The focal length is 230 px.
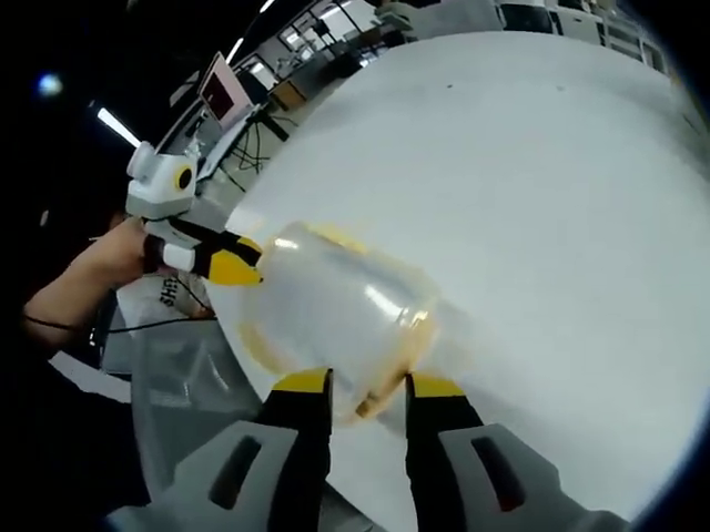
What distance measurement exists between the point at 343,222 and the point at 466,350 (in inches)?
8.27

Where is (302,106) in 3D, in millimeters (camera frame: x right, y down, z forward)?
(-1171, -3115, 3585)

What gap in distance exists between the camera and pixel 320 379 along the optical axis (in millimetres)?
95

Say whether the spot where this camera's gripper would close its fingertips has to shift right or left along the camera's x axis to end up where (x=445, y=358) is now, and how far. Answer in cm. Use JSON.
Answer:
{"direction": "right", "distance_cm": 5.2}

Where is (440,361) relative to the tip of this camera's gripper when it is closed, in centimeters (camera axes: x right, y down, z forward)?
(4.9, 1.6, 3.8)

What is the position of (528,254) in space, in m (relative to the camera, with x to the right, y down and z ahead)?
(0.136, -0.013, 0.159)

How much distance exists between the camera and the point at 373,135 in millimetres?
360

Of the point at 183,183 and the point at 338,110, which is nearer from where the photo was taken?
the point at 183,183

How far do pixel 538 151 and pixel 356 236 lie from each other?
0.24m

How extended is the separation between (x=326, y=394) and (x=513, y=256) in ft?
0.56

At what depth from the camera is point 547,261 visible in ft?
0.48

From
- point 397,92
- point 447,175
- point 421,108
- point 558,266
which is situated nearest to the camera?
point 558,266

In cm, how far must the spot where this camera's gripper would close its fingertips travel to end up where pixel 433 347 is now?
6.4

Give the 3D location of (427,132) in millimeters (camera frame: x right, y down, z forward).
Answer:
(92, -199, 290)

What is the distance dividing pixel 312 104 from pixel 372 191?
422.7cm

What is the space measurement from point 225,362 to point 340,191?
1.081 ft

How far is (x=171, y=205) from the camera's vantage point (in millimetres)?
172

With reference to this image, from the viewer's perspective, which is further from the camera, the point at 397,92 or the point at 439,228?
the point at 397,92

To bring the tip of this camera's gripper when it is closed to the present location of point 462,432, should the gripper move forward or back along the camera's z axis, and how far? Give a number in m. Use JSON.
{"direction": "back", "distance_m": 0.073}

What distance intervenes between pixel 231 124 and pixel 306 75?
13.720ft

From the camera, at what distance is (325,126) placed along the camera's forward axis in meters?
0.50

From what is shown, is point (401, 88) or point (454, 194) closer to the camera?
point (454, 194)

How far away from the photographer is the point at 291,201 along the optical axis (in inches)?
15.85

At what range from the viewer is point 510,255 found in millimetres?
168

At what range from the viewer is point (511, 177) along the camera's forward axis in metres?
0.19

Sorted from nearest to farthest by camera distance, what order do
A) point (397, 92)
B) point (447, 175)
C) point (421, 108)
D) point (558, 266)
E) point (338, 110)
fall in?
point (558, 266)
point (447, 175)
point (421, 108)
point (397, 92)
point (338, 110)

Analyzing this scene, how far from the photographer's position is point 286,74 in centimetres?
337.8
